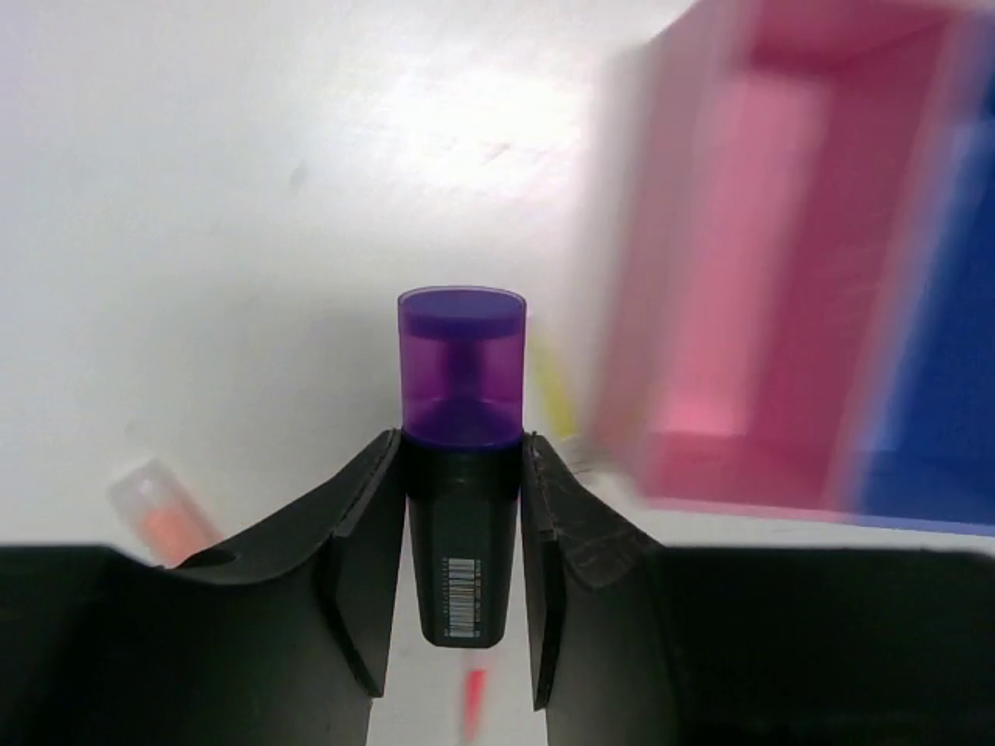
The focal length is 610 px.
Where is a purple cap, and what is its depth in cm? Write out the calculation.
Pixel: (460, 333)
Edges: (462, 288), (462, 448)
Apparent span = 448 − 288 = 160 px
Physical span ≈ 3.4 cm
Depth = focal length × physical span / apparent span = 610 × 3.4 / 160 = 13.0 cm
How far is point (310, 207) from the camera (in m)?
0.244
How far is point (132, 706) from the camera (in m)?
0.032
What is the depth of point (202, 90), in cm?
23.0
